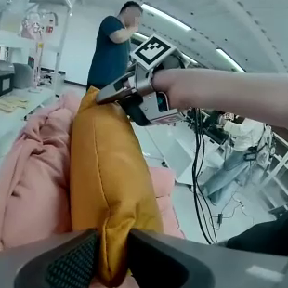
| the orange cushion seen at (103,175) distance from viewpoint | 13 centimetres |
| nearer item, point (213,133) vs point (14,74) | Point (14,74) |
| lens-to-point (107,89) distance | 29 centimetres |
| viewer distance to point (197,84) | 22 centimetres |
